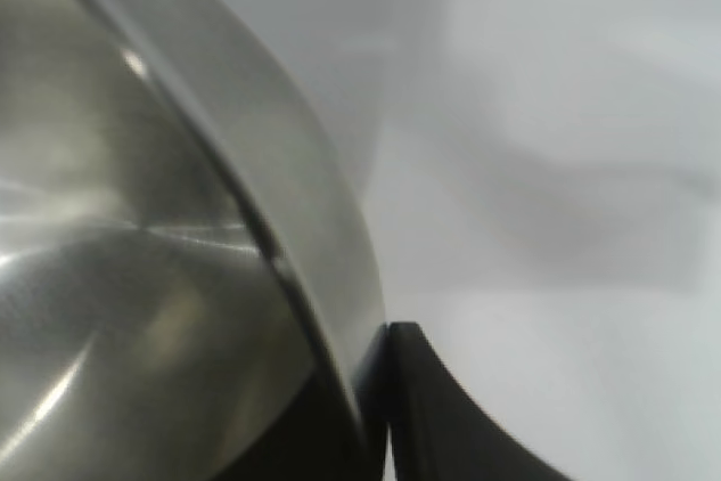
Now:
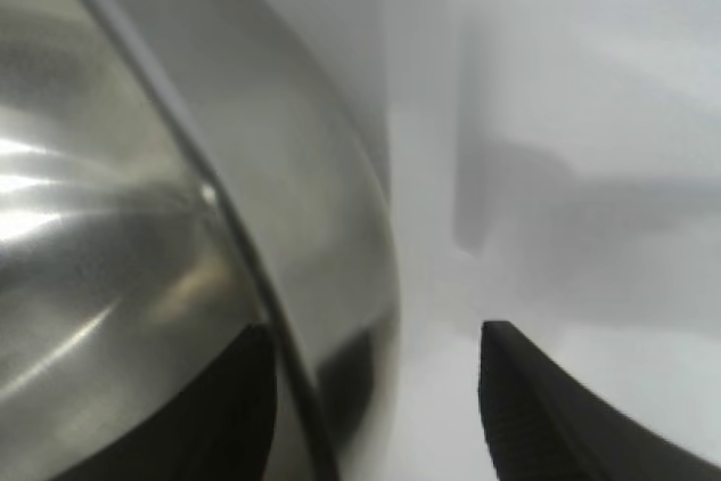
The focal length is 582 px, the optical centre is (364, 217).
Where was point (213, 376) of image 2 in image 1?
on the gripper
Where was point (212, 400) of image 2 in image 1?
on the gripper
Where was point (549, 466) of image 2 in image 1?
on the gripper
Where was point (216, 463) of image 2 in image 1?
on the gripper
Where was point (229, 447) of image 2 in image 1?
on the gripper
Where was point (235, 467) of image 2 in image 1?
on the gripper
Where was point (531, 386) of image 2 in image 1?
on the gripper
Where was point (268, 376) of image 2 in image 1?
on the gripper
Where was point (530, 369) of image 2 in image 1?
on the gripper
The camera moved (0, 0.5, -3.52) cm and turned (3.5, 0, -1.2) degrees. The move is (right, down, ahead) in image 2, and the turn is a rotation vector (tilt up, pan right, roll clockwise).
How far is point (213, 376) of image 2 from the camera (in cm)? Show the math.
Same point in image 1: it moves with the camera, so can't triangulate
Depth by eye ≈ 9.6 cm
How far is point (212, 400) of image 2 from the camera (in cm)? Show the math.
Same point in image 1: it moves with the camera, so can't triangulate
Depth by eye ≈ 8.8 cm
